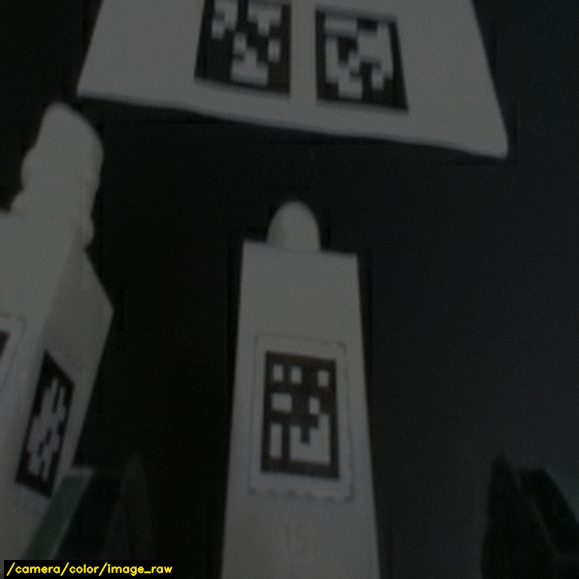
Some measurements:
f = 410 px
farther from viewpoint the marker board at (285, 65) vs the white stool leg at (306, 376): marker board
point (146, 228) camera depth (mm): 167
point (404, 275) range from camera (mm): 172
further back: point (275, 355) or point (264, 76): point (264, 76)
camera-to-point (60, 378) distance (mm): 119
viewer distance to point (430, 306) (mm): 167
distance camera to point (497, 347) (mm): 162
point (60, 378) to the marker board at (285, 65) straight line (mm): 141
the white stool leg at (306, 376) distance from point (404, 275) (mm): 77
